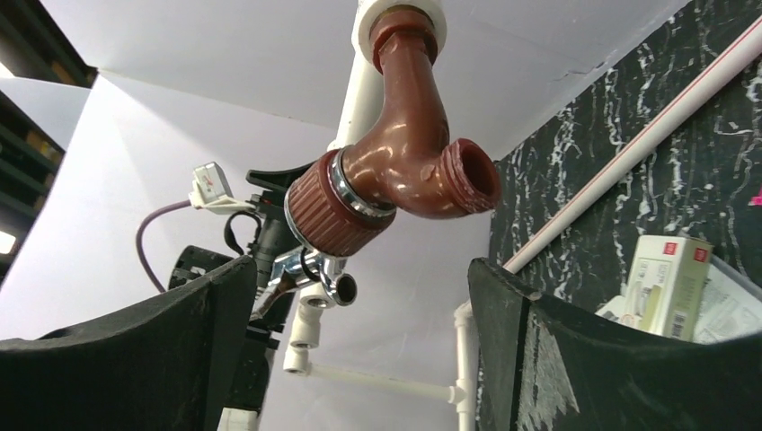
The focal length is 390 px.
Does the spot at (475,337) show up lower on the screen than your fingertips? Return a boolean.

True

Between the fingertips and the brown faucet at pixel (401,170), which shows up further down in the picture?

The fingertips

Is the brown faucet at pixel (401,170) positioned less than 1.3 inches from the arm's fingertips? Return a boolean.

False

